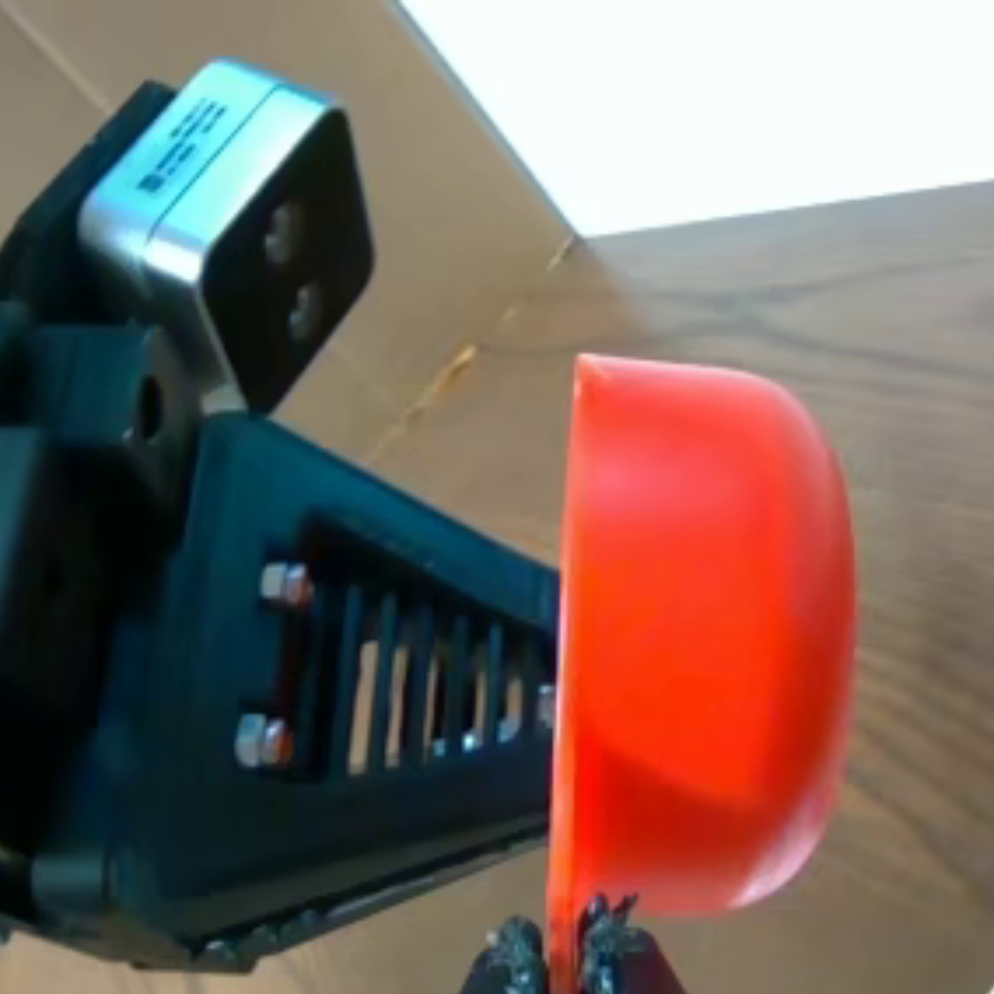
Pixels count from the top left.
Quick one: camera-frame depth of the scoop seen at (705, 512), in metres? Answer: Approx. 0.114m
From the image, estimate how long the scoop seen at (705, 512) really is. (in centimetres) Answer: Approx. 6.0cm
